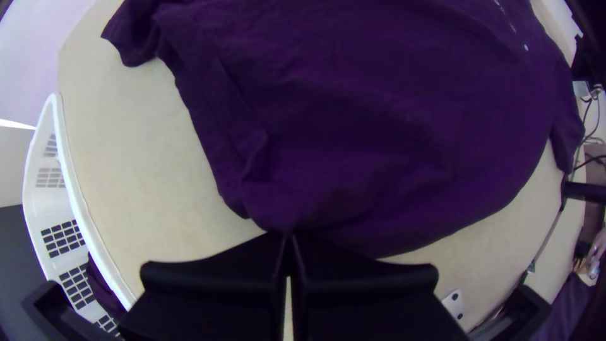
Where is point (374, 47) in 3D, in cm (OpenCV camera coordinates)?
(6.5, -9.5, 13.4)

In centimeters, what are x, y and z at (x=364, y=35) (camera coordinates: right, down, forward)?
(5.8, -10.6, 13.3)

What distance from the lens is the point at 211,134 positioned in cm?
14.9

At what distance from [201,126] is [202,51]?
5.9 cm

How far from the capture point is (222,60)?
139 millimetres

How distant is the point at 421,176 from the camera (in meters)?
0.14

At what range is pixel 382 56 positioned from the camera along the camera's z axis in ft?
0.44

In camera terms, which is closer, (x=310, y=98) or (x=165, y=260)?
(x=310, y=98)

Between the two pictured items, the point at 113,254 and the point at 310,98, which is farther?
the point at 113,254

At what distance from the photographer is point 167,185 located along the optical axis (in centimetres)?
16.4

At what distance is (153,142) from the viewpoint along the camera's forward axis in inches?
6.46

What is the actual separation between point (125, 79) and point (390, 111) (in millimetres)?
251

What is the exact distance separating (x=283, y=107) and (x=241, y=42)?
6.0 cm

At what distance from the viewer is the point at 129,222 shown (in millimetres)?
170

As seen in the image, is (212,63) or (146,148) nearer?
(212,63)

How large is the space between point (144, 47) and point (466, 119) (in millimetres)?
287

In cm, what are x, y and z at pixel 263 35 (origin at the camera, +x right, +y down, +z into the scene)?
(-1.8, -10.3, 13.8)

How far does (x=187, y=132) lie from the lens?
6.33 inches

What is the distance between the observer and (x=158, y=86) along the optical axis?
163 millimetres

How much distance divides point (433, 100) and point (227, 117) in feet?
0.51

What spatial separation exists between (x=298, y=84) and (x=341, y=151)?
0.05 meters
